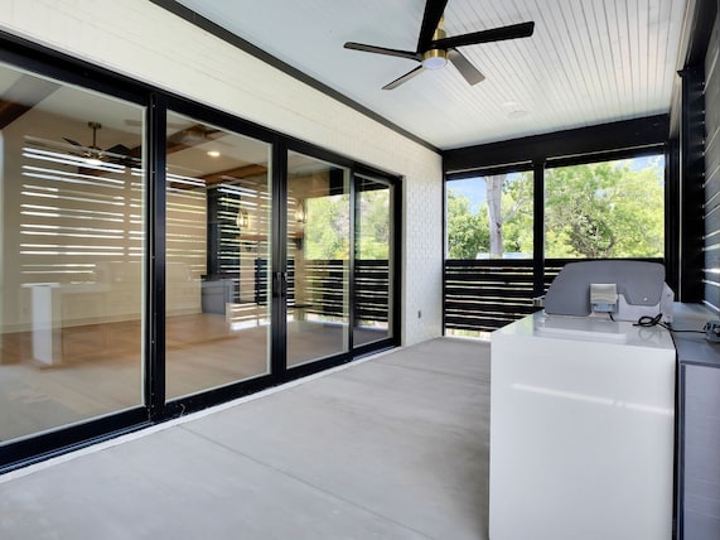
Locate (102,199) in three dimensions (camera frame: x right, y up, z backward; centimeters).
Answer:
(-187, 51, -292)

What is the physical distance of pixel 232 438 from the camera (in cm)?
274

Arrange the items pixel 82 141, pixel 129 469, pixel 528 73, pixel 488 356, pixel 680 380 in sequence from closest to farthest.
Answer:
pixel 680 380 → pixel 129 469 → pixel 82 141 → pixel 528 73 → pixel 488 356

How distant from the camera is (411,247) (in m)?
6.06

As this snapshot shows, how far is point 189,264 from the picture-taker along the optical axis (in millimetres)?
3305

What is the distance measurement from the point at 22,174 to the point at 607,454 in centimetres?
354

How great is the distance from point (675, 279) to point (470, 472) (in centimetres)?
404

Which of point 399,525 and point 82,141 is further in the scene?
point 82,141

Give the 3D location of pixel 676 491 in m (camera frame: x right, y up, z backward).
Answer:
(1.01, -0.71, -1.37)

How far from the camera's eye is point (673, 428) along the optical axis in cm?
138

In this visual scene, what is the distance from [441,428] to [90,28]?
3493mm

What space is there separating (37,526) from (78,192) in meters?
2.10

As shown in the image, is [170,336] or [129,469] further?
[170,336]

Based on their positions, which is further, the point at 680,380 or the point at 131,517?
the point at 131,517

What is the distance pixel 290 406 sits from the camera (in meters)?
3.38

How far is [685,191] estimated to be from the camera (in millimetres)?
3618

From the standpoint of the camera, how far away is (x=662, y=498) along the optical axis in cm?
140

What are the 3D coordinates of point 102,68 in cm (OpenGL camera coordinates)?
(-166, 130, -260)

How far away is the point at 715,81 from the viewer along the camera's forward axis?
2.92m

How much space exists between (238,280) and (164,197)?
1.04m

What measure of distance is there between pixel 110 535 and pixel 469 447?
202 centimetres

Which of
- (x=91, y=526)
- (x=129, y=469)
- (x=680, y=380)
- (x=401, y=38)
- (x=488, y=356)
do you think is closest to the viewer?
(x=680, y=380)

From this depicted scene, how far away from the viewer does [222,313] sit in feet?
12.2
